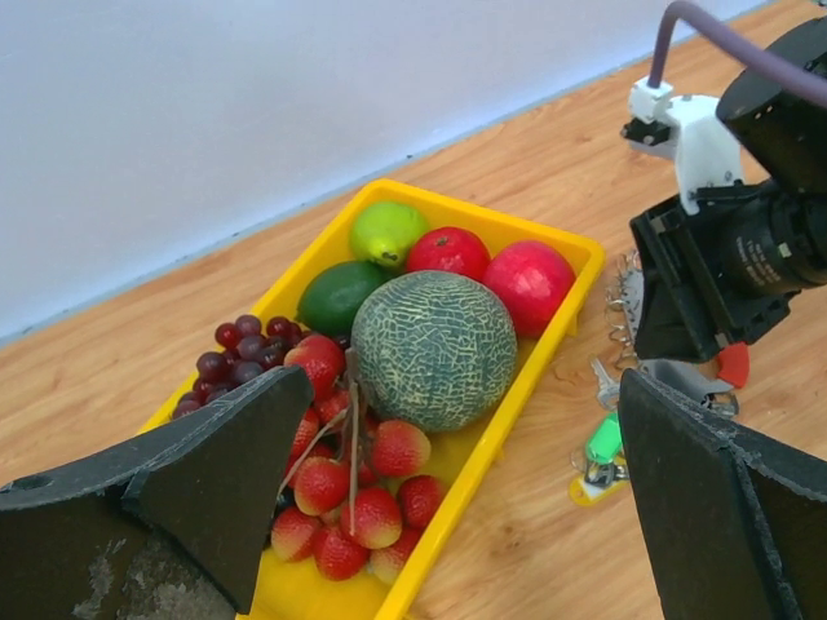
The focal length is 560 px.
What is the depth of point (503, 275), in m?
0.44
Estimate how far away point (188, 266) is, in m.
0.61
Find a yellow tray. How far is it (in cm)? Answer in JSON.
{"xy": [296, 594], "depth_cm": 38.4}
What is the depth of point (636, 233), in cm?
34.2
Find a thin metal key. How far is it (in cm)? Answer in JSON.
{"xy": [601, 375], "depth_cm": 45.4}
